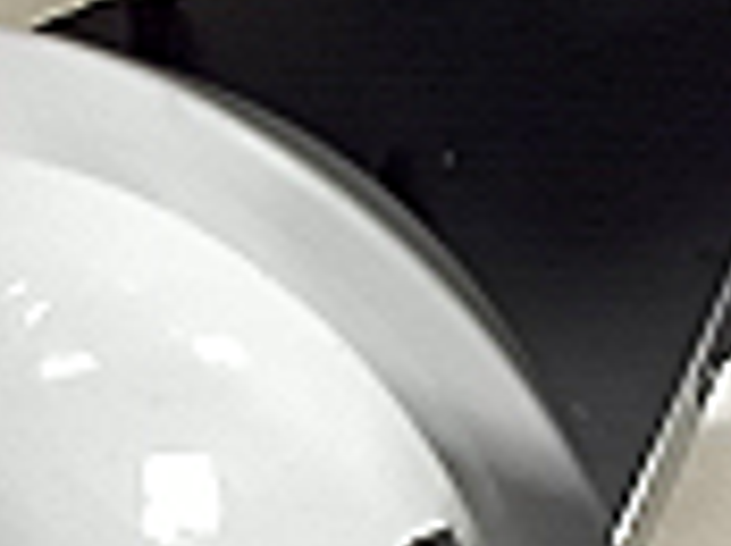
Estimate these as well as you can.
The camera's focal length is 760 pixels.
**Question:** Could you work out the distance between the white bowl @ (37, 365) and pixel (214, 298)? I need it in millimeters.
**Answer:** 46mm

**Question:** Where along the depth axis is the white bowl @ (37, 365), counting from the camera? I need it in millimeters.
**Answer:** 177mm

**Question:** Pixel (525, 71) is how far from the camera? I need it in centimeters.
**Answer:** 42.9cm

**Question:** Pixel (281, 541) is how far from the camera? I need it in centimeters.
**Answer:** 17.6cm

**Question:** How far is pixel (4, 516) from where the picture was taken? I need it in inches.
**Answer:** 7.1in

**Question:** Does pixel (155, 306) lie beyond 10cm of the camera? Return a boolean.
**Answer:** True

